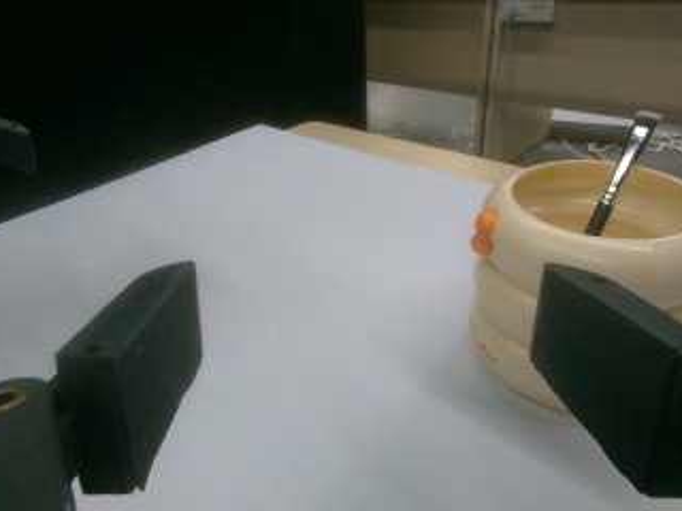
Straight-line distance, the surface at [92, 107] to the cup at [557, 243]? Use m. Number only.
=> 0.97
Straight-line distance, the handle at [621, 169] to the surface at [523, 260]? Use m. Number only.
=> 0.08
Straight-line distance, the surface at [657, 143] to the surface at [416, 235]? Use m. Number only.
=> 2.09
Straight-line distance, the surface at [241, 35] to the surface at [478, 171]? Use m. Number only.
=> 0.88
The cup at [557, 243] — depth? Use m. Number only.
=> 0.19
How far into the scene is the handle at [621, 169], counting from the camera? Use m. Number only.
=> 0.23
